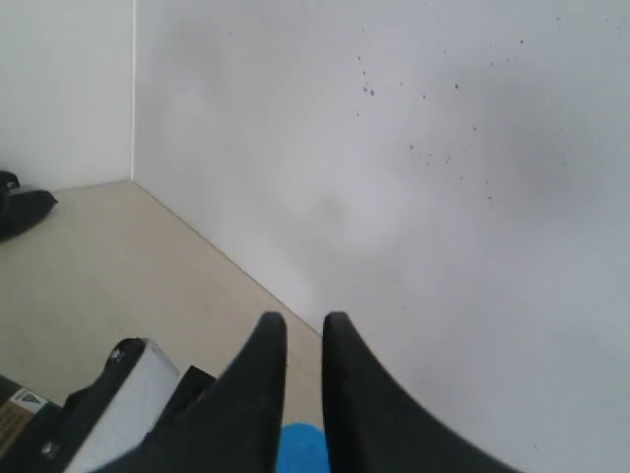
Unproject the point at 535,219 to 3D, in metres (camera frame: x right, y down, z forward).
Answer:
(0.174, 0.003, 0.382)

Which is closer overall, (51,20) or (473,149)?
(473,149)

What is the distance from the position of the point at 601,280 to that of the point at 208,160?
0.521 meters

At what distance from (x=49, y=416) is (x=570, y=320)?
1.172 feet

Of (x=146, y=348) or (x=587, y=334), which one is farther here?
(x=587, y=334)

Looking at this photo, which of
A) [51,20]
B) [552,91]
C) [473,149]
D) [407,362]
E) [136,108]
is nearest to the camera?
[552,91]

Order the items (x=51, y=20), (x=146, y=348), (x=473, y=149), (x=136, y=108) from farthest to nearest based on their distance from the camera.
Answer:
(x=136, y=108), (x=51, y=20), (x=473, y=149), (x=146, y=348)

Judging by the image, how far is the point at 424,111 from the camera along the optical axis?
0.432 meters

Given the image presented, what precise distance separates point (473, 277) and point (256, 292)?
335 millimetres

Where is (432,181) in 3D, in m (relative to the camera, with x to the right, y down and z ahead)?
(0.108, -0.031, 0.442)

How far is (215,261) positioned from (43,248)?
237 mm

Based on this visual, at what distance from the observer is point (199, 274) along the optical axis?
27.34 inches

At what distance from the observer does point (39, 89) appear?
0.740 meters

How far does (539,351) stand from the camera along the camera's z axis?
40.4cm

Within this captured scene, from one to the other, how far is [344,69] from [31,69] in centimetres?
50.6

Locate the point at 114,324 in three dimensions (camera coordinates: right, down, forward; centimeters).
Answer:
(-23.5, 12.9, 57.7)

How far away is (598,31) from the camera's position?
12.59 inches

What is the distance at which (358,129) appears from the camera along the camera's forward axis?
49.2 cm

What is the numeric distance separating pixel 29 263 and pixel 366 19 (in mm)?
534

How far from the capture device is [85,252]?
27.56 inches

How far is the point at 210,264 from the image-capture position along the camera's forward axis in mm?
722

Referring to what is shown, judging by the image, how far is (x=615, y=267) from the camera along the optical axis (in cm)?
34.8

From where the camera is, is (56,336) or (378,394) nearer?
(378,394)
